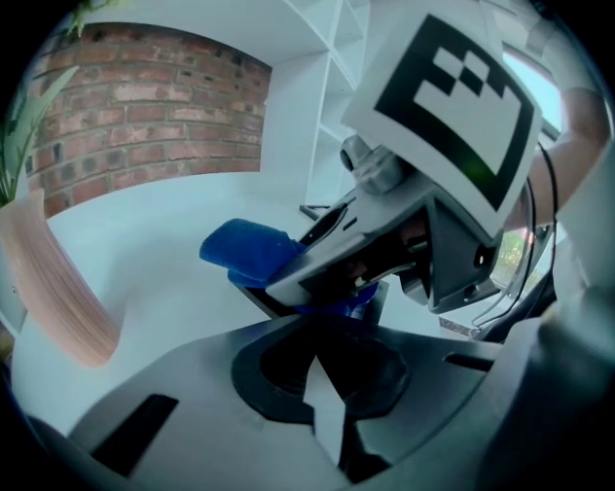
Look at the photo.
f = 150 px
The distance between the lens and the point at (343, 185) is 67.7 cm.
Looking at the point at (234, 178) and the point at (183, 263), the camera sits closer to the point at (183, 263).
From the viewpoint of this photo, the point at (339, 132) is 54.0 cm away.
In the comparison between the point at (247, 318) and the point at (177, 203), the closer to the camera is the point at (247, 318).
